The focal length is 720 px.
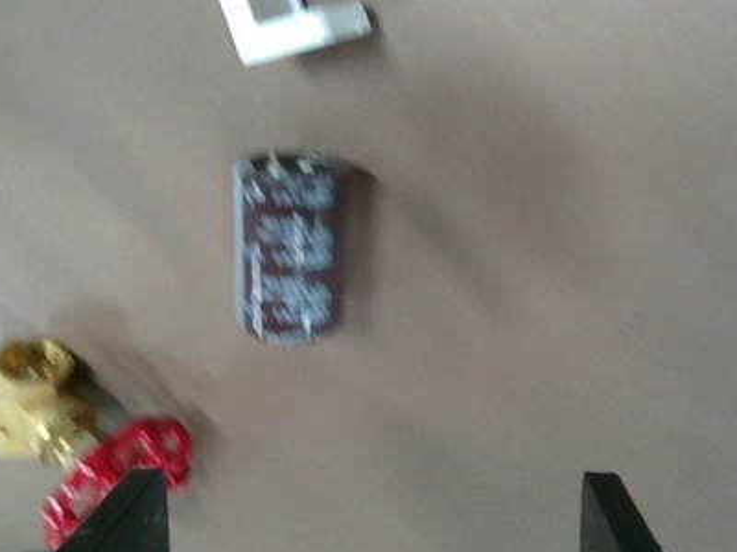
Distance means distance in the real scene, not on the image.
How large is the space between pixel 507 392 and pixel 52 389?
15.2 centimetres

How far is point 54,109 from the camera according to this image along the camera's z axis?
0.741ft

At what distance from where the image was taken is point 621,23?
16.2cm

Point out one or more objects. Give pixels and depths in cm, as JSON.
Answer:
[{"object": "similar dark cylinder", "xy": [295, 251], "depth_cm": 18.4}]

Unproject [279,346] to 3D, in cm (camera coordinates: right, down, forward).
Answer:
(-2.8, 2.2, 23.1)

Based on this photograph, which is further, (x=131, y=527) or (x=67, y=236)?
(x=67, y=236)

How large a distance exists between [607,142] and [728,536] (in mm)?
122

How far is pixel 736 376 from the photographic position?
185 mm

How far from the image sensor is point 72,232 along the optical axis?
24.2 cm

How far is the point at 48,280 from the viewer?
0.253 m

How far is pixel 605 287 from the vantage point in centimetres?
18.8

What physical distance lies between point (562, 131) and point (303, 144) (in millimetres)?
72

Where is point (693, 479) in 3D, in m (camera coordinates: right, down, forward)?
(0.093, 0.058, 0.200)

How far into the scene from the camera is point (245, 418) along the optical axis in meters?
0.246

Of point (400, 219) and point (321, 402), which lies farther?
point (321, 402)

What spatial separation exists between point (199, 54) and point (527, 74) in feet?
0.304

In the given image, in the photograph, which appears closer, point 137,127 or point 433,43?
point 433,43

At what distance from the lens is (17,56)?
22.3 cm
